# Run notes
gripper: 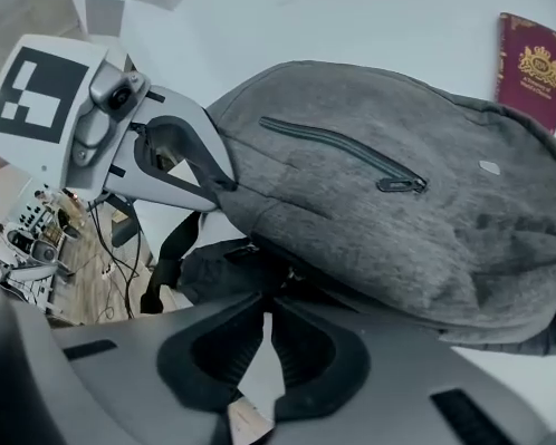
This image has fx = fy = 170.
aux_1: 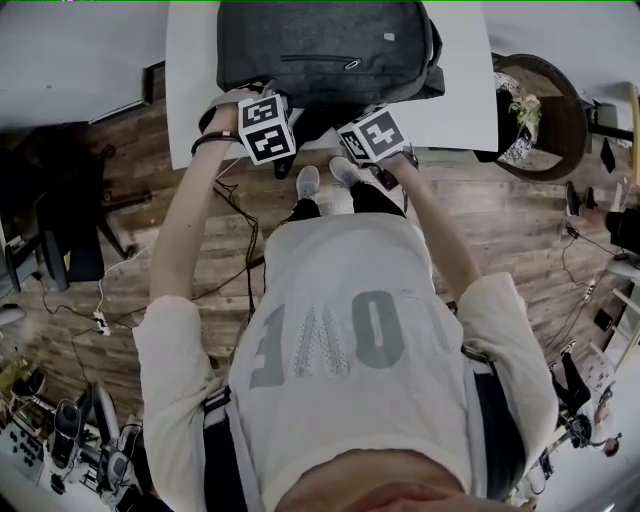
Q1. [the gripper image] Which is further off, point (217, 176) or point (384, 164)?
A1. Point (217, 176), it's more distant.

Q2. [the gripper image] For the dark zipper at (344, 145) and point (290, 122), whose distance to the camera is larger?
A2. The more distant is point (290, 122).

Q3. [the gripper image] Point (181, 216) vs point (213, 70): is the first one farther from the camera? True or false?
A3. False

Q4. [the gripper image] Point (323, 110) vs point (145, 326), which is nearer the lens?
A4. It's point (145, 326).

